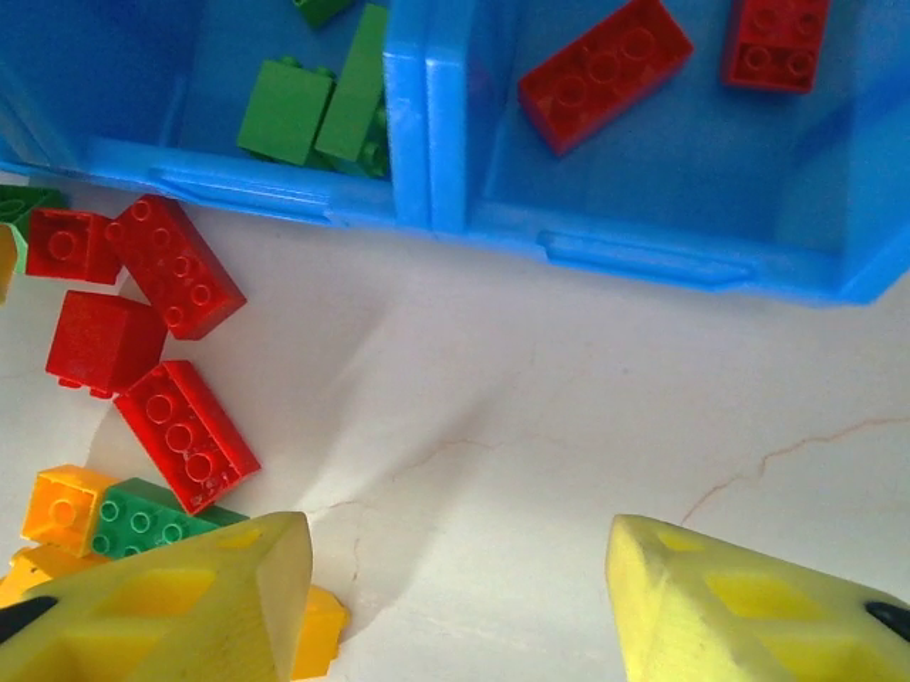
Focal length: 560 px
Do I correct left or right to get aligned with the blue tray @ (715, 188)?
right
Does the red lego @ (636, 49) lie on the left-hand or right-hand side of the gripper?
right
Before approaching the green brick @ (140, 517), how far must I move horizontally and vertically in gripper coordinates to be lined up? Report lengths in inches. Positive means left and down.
(5.7, 4.4)
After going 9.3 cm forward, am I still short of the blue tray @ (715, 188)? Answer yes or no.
yes
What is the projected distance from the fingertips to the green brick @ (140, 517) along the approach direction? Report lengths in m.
0.118
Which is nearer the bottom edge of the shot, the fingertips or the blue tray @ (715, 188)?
the fingertips
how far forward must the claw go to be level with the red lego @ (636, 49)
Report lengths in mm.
185
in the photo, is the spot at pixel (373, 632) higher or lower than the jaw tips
lower
